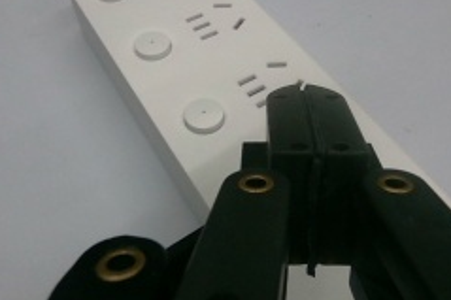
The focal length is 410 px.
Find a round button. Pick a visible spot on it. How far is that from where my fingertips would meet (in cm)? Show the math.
Where the fingertips would meet: at (310, 147), depth ≈ 11.2 cm
Round button: at (204, 116), depth ≈ 14.4 cm
Ahead = object depth − fingertip depth = 14.4 − 11.2 = 3.2 cm
Right of the fingertips ≈ -3.4 cm
Down from the fingertips ≈ -1.0 cm
Straight-line distance = √(ahead² + right² + down²) = √(3.2² + (-3.4)² + (-1.0)²) = 4.8 cm
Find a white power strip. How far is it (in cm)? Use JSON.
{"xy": [197, 53], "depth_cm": 16.4}
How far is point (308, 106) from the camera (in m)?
0.105
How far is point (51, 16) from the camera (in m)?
0.219
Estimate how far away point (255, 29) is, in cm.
17.3
